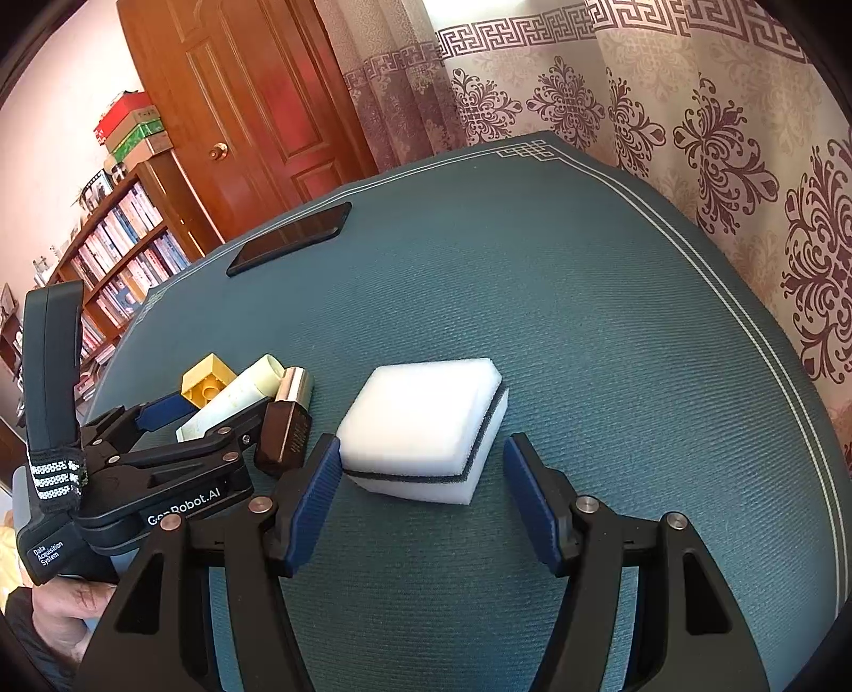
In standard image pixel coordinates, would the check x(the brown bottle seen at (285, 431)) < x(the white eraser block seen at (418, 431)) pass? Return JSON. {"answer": "yes"}
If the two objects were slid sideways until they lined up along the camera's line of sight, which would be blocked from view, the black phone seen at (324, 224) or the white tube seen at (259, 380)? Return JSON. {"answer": "the black phone"}
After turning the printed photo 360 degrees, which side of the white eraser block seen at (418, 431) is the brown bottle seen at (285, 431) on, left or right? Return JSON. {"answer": "left"}
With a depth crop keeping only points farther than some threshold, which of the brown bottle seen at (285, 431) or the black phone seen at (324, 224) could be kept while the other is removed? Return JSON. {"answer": "the black phone"}
